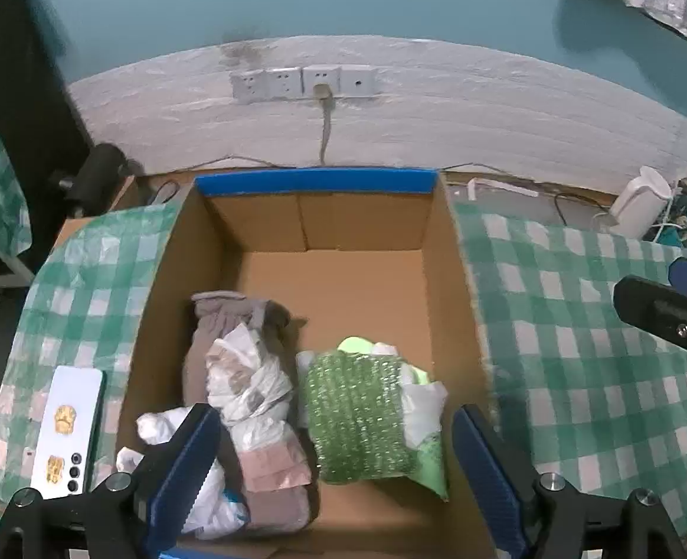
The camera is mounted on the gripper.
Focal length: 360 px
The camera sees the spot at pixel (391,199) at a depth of 0.33 m.
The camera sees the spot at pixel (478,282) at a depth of 0.35 m.
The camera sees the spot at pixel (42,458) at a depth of 0.25 m.
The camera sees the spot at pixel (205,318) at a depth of 0.28 m.
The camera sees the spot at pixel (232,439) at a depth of 0.23 m.
